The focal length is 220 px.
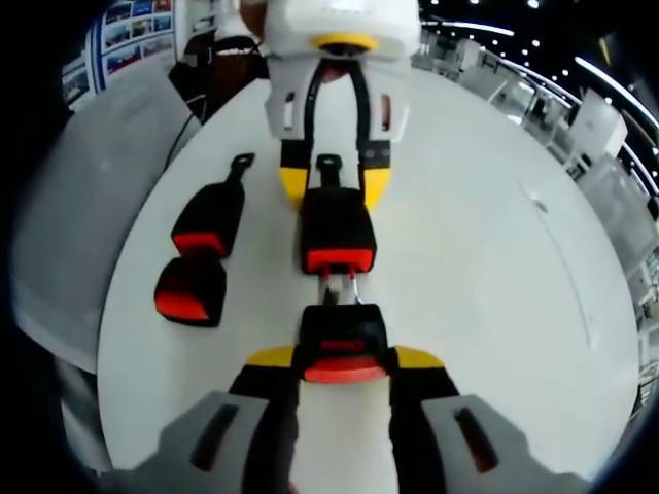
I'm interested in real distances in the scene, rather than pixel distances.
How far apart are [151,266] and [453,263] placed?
282 millimetres

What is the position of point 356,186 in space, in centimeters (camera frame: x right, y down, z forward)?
(2.1, -6.8, 22.1)

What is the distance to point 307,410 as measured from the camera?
109 mm

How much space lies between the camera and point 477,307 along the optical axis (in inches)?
6.11

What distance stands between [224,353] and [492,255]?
0.26 meters

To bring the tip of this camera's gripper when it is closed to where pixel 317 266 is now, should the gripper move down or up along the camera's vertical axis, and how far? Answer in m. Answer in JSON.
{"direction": "up", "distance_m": 0.052}

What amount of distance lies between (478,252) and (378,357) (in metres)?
0.16

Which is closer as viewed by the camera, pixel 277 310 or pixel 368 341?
pixel 368 341

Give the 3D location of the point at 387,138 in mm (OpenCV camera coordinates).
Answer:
(35, -78, 132)

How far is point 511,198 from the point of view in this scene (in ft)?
0.83

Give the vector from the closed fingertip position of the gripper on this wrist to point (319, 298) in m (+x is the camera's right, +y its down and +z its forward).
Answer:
(-0.016, -0.028, 0.026)

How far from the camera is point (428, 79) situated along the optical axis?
80.2 centimetres

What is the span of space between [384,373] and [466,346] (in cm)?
8.1

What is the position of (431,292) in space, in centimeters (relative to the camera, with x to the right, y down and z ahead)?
(7.6, 3.3, 16.1)

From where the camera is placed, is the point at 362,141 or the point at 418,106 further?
the point at 418,106

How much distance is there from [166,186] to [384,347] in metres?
0.30

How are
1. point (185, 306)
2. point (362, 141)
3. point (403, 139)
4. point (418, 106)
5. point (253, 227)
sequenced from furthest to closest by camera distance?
point (418, 106), point (403, 139), point (253, 227), point (362, 141), point (185, 306)

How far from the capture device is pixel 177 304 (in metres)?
0.11

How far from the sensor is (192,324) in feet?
0.39

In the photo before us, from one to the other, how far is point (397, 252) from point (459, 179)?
0.17m

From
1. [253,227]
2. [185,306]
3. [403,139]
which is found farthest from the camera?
[403,139]

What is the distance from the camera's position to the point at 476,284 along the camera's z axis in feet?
0.55

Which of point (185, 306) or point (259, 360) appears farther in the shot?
point (185, 306)

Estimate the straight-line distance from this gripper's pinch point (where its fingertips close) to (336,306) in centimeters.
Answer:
2.9

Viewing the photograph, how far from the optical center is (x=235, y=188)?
0.567 feet

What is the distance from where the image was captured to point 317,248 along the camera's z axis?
13.9 centimetres

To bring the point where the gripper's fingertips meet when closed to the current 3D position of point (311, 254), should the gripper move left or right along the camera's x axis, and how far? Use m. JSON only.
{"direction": "left", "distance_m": 0.020}
